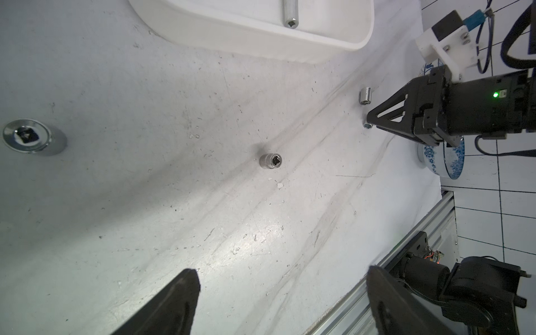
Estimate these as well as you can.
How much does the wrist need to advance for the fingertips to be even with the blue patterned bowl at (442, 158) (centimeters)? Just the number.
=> 26.1
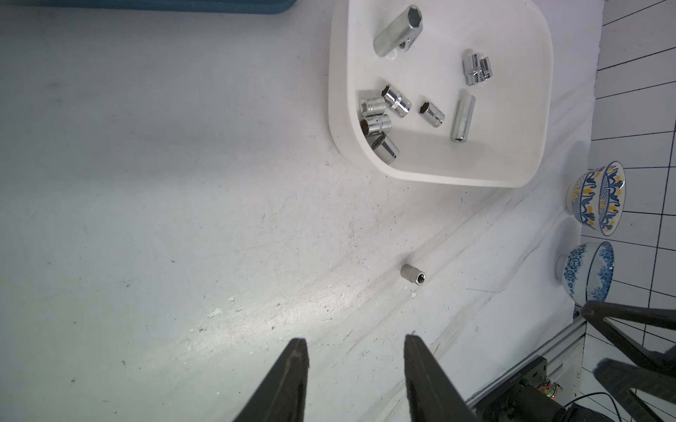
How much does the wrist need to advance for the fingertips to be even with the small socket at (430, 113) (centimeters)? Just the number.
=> 20.3
